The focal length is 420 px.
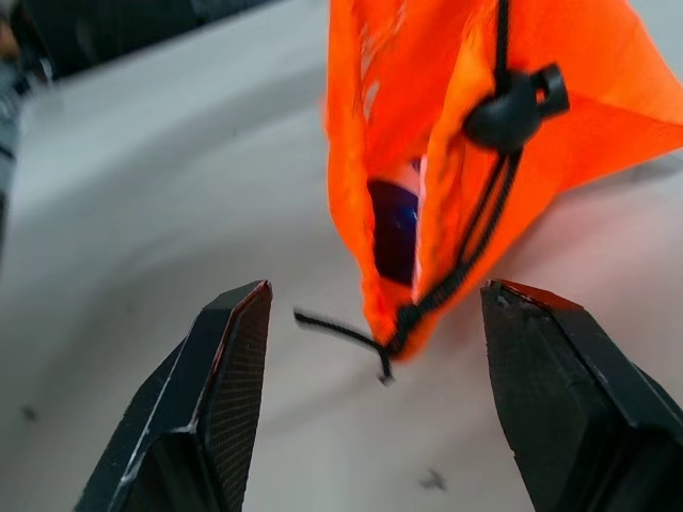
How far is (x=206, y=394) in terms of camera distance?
0.206 feet

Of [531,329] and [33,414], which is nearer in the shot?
[531,329]

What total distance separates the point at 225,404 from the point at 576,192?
0.203m

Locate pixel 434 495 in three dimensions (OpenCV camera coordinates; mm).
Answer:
(25, 60, 105)

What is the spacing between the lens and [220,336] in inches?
2.83

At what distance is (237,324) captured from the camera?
7.5 cm

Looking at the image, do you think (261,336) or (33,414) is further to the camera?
(33,414)

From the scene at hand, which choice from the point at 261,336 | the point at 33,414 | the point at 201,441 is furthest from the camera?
the point at 33,414

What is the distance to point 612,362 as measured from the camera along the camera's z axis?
0.064m

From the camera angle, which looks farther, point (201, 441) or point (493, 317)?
point (493, 317)

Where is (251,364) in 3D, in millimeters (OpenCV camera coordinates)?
(-16, 21, 83)

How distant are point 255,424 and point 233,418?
1.5cm

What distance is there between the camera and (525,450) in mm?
76

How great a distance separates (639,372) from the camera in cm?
6.2

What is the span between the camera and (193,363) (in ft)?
0.221

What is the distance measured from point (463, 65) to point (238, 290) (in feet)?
0.240

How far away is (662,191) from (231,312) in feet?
0.703

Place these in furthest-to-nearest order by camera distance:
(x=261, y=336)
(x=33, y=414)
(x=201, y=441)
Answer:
1. (x=33, y=414)
2. (x=261, y=336)
3. (x=201, y=441)

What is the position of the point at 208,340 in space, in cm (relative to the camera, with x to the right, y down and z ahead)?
(-2.1, 1.4, 7.1)

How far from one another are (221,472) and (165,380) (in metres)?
0.016

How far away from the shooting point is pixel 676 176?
0.656ft

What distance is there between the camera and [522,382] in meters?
0.079

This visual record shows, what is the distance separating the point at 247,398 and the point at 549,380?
5.3 centimetres
